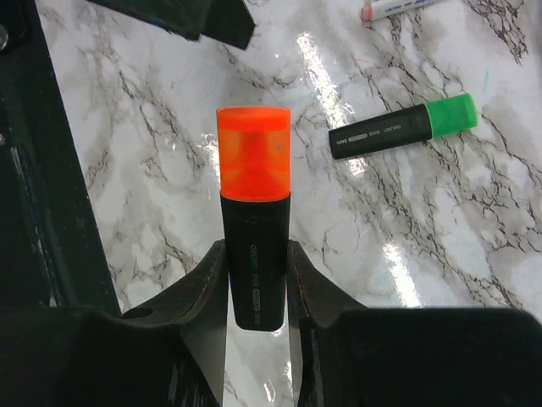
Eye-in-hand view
| real distance the surface at x=33, y=25 to the surface at x=195, y=153 | 0.222 meters |
| real distance the surface at x=129, y=84 to the surface at x=258, y=298 | 0.260 meters |
| real distance the surface at x=284, y=225 to the surface at x=506, y=182 | 0.203 meters |
